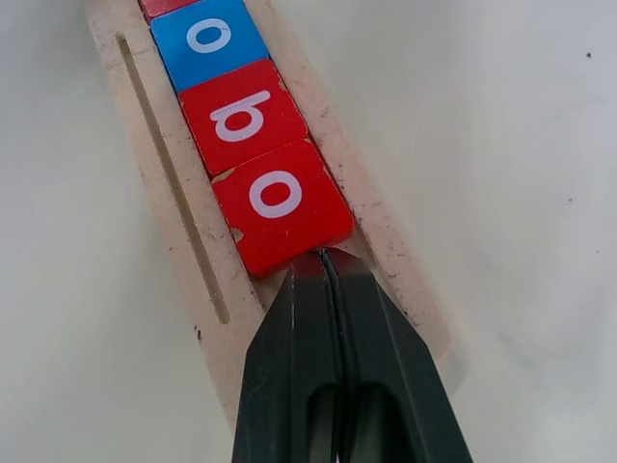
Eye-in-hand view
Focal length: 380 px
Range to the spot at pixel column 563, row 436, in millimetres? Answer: The camera is 97mm from the spot at pixel column 563, row 436.
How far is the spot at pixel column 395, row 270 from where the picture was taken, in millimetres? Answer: I'd estimate 103mm.
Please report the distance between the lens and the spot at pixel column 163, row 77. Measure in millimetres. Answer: About 121mm.
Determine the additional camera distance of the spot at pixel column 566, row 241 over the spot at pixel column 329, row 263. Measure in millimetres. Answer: 23mm, approximately.
